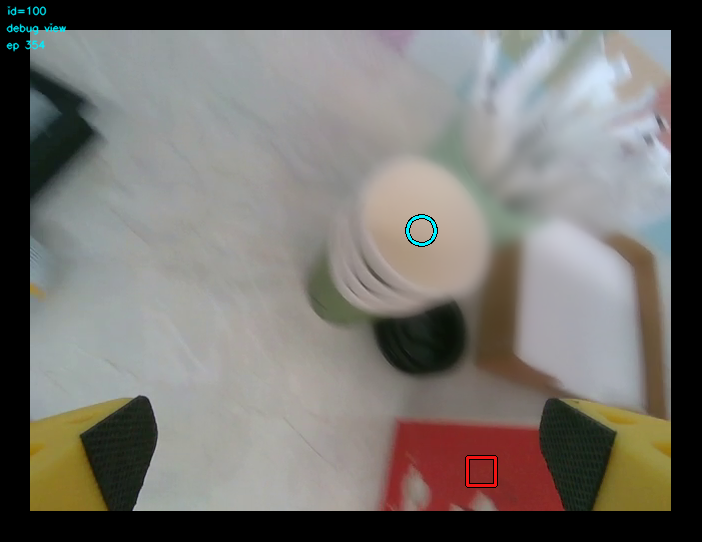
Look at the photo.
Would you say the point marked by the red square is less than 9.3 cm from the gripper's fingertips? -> no
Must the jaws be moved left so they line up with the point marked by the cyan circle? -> no
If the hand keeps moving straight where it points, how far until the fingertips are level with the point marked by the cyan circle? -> About 17.9 cm along the axis.
